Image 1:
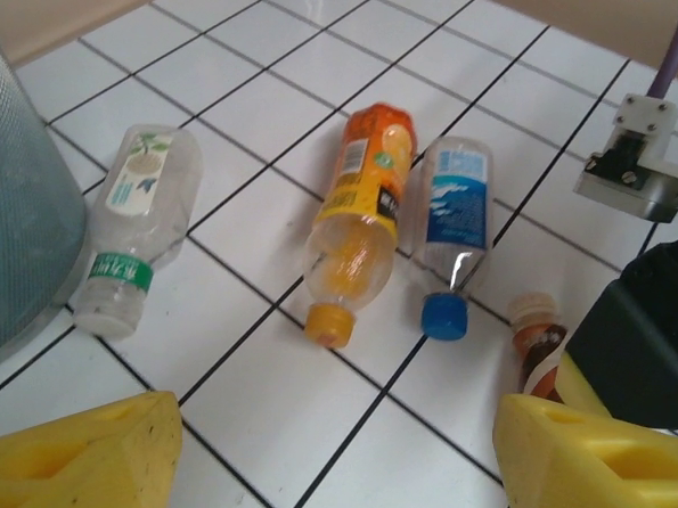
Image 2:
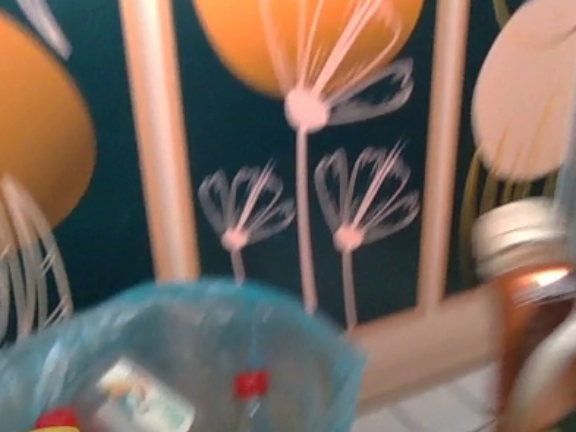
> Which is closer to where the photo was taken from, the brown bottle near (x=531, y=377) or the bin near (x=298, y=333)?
brown bottle
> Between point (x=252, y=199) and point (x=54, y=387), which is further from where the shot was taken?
point (x=252, y=199)
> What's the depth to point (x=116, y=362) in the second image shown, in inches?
19.4
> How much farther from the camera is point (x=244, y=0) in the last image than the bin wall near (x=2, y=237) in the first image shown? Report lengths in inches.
12.2
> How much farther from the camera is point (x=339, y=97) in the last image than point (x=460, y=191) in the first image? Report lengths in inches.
12.5
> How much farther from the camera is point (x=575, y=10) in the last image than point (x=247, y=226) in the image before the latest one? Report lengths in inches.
15.0
